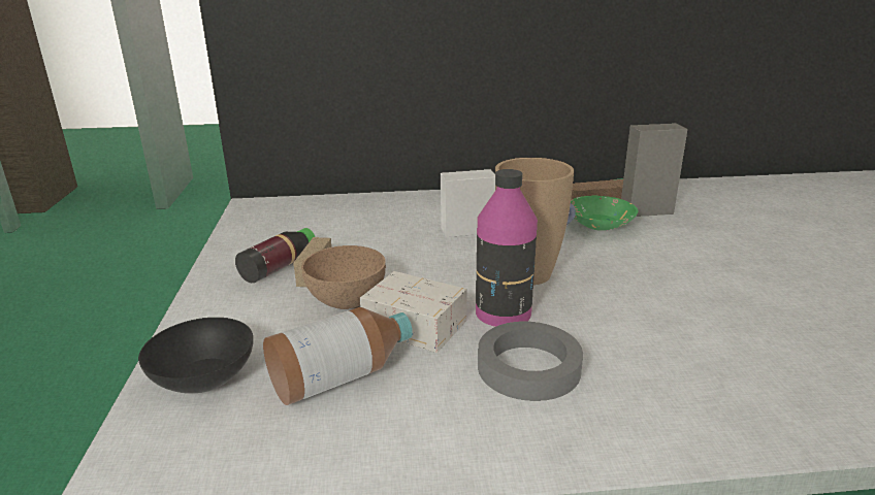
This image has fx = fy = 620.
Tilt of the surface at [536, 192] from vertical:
1°
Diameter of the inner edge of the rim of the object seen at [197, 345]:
10.8 cm
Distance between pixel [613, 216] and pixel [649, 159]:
10.6 cm
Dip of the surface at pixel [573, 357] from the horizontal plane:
0°
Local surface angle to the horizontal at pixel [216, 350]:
42°
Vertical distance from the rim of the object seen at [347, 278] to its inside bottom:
4.9 cm
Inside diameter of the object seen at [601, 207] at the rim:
10.4 cm
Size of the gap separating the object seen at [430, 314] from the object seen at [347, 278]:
0.6 cm
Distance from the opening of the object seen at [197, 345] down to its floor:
3.7 cm
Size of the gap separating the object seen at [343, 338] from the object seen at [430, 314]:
0.6 cm
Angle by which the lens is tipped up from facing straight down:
65°
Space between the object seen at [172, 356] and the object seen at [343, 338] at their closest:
1.6 cm
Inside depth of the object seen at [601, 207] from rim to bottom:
2.4 cm
